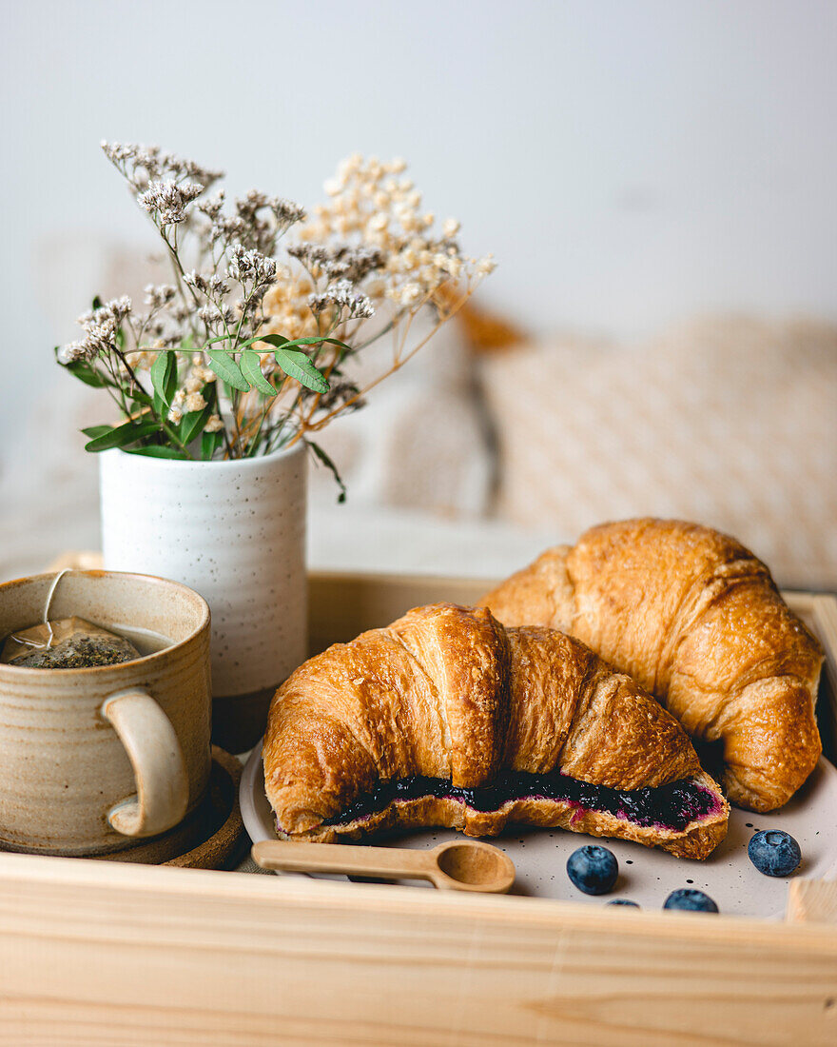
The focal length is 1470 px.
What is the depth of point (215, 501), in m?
0.523
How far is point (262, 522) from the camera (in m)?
0.535
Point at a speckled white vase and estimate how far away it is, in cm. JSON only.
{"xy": [221, 563], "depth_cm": 53.4}
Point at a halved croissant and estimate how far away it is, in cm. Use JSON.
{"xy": [479, 740], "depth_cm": 48.4}
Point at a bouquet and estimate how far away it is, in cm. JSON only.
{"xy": [262, 309], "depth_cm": 52.5}
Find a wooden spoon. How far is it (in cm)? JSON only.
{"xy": [398, 862], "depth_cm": 44.7}
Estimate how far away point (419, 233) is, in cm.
56.2
